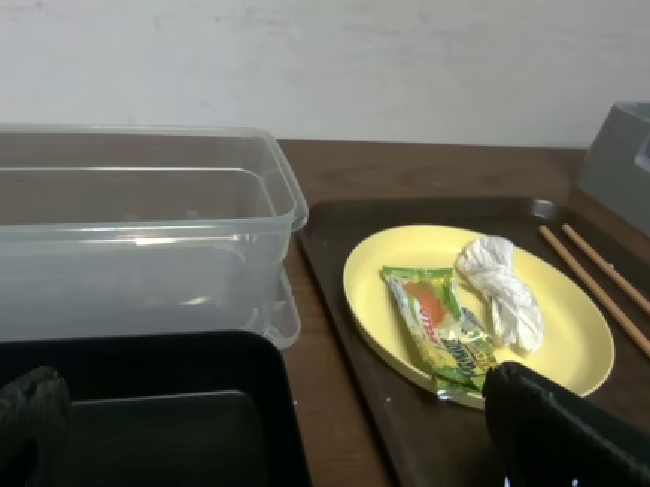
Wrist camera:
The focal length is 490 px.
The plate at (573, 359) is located 12.1 in from the end effector's fingertips.
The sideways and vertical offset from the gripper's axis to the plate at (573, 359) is 7.9 in right and 6.0 in down.
